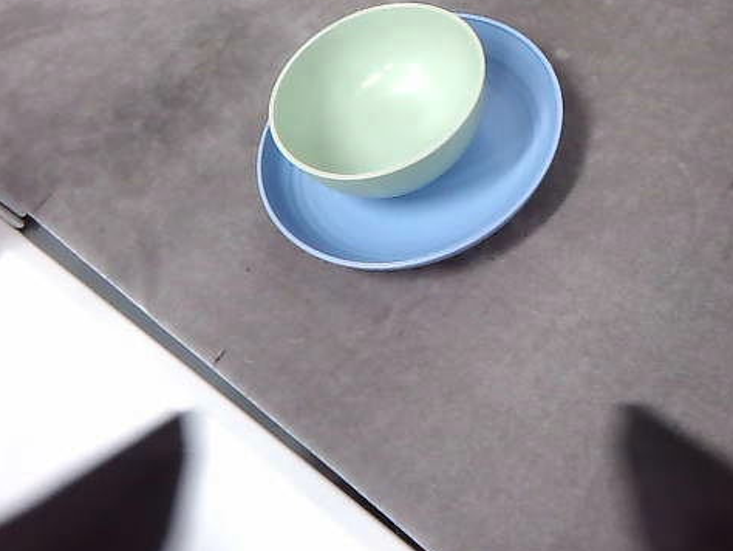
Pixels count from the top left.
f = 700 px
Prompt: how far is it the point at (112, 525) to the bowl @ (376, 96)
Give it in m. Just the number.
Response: 0.403

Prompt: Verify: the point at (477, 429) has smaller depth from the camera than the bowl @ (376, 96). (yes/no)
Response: Yes.

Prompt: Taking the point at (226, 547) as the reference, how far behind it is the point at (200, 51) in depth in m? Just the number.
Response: 0.202

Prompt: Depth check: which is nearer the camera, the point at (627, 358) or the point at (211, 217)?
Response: point at (627, 358)

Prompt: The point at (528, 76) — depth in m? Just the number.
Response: 0.433

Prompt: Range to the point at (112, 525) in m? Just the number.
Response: 0.095

